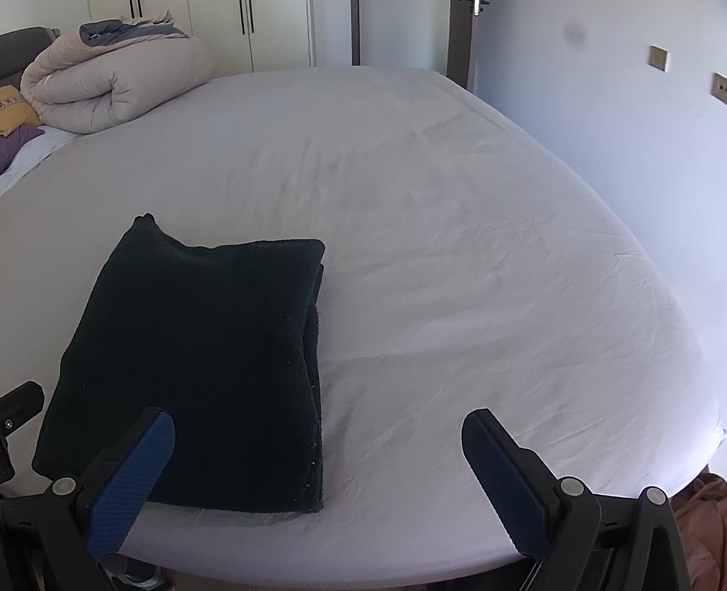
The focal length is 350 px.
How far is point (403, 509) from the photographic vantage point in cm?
22.4

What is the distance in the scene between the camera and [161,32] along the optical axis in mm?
1065

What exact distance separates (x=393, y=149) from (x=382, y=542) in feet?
2.17

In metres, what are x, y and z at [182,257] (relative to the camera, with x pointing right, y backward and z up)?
(-0.215, -0.380, 0.048)

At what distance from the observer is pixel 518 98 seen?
1666 mm

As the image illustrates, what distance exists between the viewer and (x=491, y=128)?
0.78 meters

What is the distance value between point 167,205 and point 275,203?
0.19 m

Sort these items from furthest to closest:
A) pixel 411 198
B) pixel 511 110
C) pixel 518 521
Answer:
1. pixel 511 110
2. pixel 411 198
3. pixel 518 521

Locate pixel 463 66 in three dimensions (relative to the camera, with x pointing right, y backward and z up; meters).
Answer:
(0.728, -1.958, 1.549)

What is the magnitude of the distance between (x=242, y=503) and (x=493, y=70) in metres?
2.44

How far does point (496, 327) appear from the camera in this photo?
35.1 cm

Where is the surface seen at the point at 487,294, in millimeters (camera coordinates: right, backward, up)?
(143, -386, 3)

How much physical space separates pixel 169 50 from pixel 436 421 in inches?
67.02

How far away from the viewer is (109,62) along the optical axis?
85.3 centimetres

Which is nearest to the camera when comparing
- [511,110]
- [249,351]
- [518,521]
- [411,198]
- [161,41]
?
[518,521]

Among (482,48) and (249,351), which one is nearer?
(249,351)

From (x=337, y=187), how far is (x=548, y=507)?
1.755 ft

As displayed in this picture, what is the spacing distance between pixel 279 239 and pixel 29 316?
15.26 inches

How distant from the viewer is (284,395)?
266 millimetres

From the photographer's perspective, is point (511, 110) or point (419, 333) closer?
point (419, 333)

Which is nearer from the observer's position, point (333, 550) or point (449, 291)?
point (333, 550)

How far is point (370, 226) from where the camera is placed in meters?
0.47

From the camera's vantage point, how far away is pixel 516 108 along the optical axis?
171.4 cm
